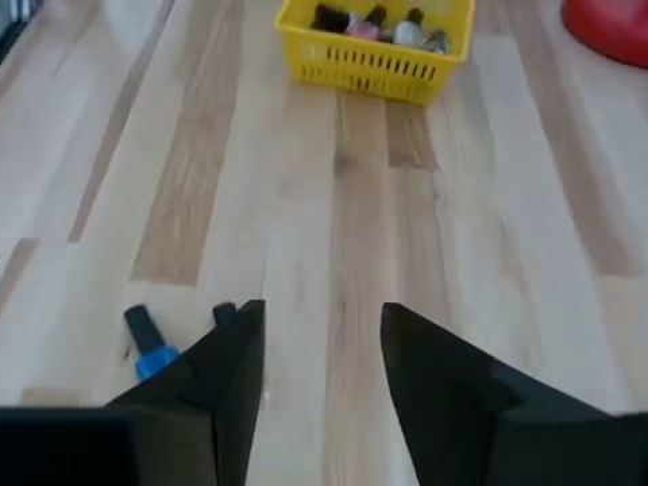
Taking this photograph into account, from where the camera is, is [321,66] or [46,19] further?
[46,19]

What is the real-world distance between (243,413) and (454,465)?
0.036 m

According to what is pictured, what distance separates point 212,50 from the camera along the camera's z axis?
422 millimetres

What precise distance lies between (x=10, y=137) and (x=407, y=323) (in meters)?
0.396

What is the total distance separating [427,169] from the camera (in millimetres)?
358

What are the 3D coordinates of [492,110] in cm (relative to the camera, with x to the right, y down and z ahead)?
(14.7, -11.8, 40.1)

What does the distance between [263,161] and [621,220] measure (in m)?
0.274

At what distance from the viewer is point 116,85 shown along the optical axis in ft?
1.272

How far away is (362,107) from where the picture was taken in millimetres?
391

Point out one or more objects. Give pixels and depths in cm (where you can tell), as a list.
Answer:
- yellow basket (377, 61): 36.0 cm
- dark cap (224, 315)

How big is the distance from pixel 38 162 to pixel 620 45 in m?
0.533

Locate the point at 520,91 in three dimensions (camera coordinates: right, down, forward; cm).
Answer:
(17.8, -13.9, 41.6)

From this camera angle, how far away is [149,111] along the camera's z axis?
372 millimetres

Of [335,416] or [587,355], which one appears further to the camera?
[587,355]

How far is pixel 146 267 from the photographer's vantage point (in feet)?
0.958

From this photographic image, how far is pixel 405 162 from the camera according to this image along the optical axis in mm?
360

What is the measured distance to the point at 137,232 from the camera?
1.005 feet

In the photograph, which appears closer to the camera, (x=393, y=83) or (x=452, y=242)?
(x=452, y=242)
